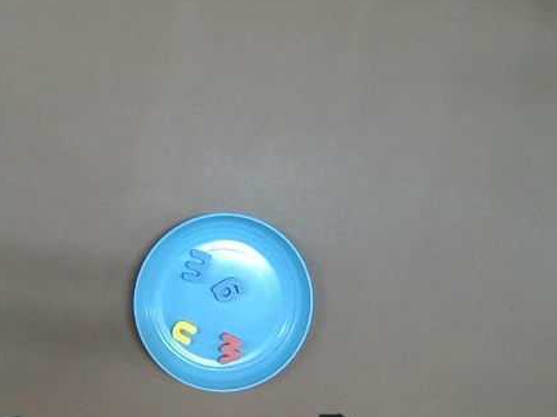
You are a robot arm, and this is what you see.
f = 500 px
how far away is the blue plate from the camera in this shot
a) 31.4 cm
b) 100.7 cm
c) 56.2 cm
c) 56.2 cm
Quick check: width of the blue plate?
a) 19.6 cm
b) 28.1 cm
a) 19.6 cm
